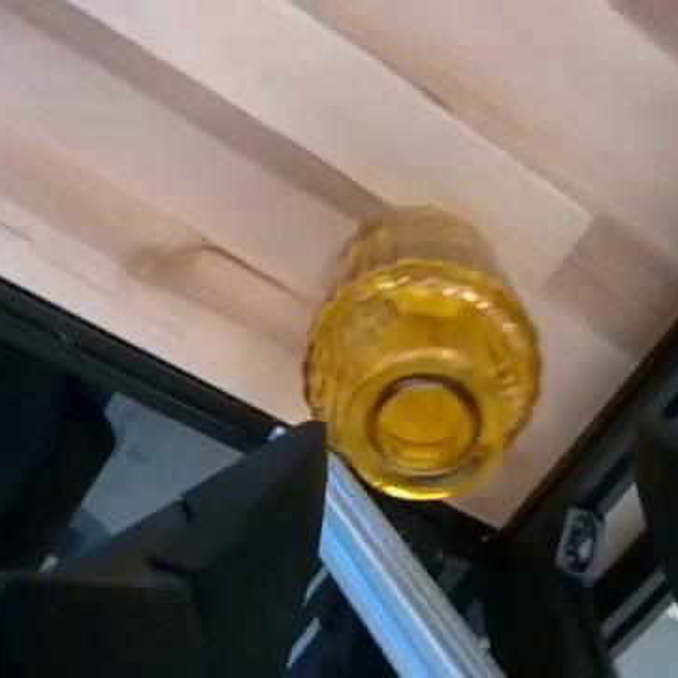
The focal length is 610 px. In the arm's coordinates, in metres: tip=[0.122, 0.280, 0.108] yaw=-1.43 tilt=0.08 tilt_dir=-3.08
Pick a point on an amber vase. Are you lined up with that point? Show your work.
Amber vase: at (420, 355)
Going straight down, the gripper lands at: (474, 380)
Offset right in the picture ≈ -0.011 m
Offset up in the picture ≈ 0.006 m
Picture right, in the arm's axes = (cos(yaw), sin(yaw)) = (cos(-1.43), sin(-1.43)) = (0.140, -0.990)
Picture up, in the arm's axes = (-sin(yaw), cos(yaw)) = (0.990, 0.140)
Move = offset right × picture right + offset up × picture up = -0.011 × (0.140, -0.990) + 0.006 × (0.990, 0.140) = (0.004, 0.012) m
New position = tip + move = (0.122, 0.280) + (0.004, 0.012) = (0.126, 0.292) m
Distance to move = √(0.004² + 0.012²) = 0.013 m
Lined up (within 0.02 m)? 0.013 < 0.02, so yes
